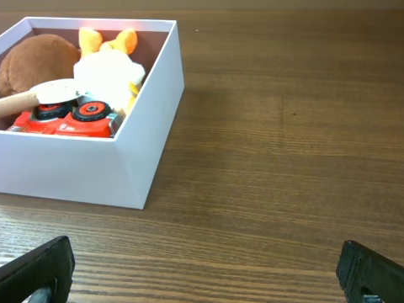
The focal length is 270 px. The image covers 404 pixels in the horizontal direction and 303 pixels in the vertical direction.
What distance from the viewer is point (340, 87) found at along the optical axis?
1.193 ft

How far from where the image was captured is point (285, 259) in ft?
0.718

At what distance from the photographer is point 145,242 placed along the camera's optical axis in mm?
236

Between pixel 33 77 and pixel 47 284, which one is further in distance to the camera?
pixel 33 77

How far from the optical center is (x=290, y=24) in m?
0.498

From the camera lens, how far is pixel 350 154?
28.6 centimetres

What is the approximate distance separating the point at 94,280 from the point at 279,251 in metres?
0.150

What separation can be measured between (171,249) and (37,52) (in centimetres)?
24.7

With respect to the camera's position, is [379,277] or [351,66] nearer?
[379,277]

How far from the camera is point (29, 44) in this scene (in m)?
0.295

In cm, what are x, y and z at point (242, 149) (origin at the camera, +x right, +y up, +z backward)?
(4.5, 0.1, -29.9)

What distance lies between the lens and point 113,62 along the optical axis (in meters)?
0.303

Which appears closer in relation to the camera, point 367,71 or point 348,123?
point 348,123

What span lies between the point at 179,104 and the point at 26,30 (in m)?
0.206

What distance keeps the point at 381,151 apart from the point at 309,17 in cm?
34.4

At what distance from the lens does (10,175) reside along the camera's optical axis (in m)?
0.256

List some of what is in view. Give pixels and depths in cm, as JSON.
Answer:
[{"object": "pale stick", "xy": [2, 107], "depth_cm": 25.4}]

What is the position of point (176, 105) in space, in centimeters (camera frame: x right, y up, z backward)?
(-3.1, 5.8, -34.7)
